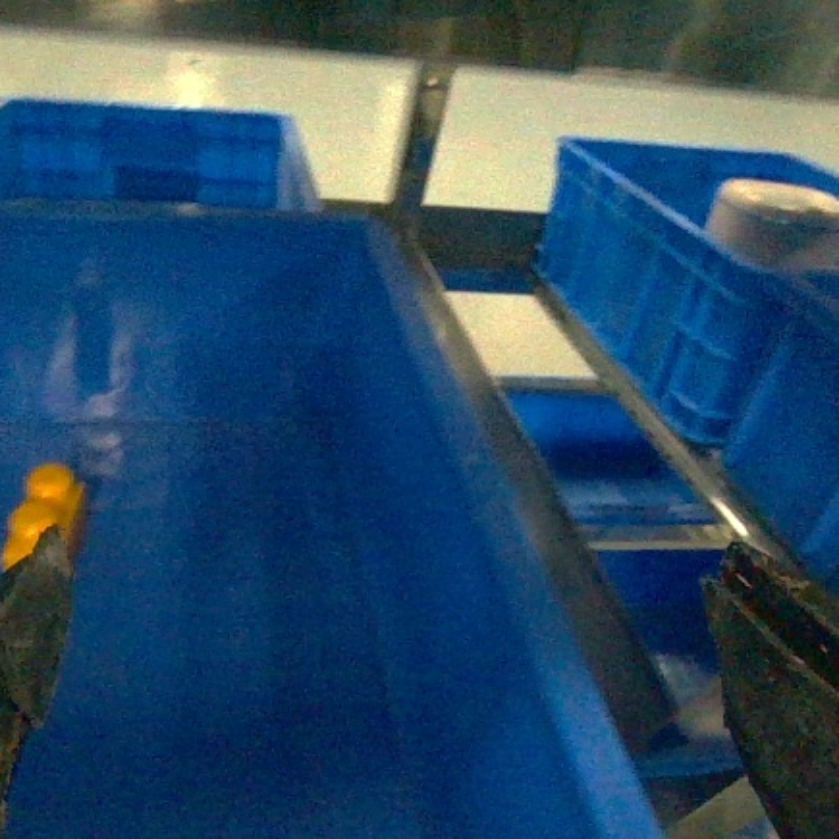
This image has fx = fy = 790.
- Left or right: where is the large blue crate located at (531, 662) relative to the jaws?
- right
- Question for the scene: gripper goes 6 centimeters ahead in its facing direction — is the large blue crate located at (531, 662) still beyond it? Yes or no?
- yes
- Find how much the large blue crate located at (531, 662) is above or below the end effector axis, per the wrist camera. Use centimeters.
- 13.4 centimeters down
